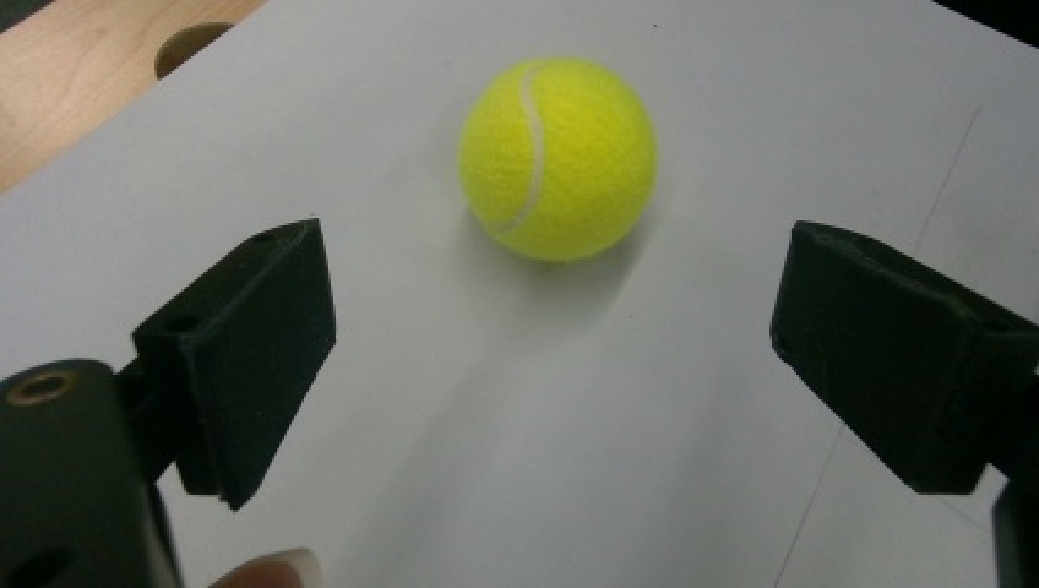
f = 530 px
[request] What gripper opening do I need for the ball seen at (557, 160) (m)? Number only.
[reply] 0.061
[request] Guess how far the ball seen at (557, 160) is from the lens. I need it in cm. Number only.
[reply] 15.1
